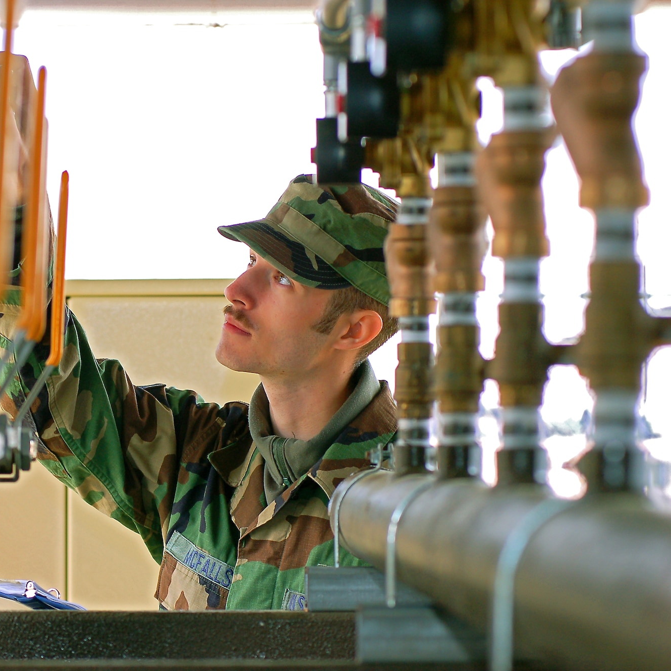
what depth is the man in camouflage uniform at Answer: about 243 cm
what depth is the camouflage patrol cap at Answer: about 232 cm
what depth is the vertical pipe at (519, 271) at Answer: about 133 cm
what depth is the camouflage uniform jacket at Answer: about 239 cm
